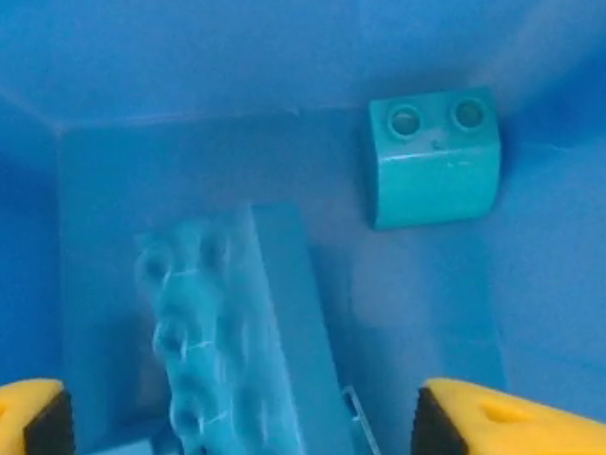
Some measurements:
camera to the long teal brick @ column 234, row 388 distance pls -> 0.152 metres
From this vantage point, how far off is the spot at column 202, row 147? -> 0.198 metres
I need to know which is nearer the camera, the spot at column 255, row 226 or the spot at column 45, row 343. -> the spot at column 255, row 226
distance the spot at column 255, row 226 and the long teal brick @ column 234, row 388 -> 0.036 metres
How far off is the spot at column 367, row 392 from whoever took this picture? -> 0.194 metres
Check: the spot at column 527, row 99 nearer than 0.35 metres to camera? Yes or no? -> yes
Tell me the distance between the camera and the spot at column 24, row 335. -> 0.168 metres
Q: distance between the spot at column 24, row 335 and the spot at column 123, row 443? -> 0.036 metres
